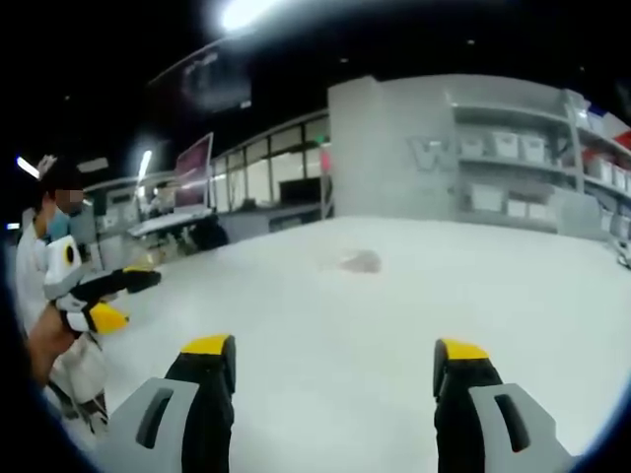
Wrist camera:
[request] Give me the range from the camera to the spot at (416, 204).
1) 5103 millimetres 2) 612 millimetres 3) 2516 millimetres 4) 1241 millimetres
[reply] 3
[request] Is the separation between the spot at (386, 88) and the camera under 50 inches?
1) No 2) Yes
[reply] 1
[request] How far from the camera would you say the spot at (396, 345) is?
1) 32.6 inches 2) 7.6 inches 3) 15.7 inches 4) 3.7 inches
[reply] 2
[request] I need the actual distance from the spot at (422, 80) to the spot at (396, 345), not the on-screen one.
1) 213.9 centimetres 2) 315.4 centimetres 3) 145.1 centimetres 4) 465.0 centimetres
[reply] 2
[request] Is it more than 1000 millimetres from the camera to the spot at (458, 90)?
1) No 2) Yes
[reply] 2
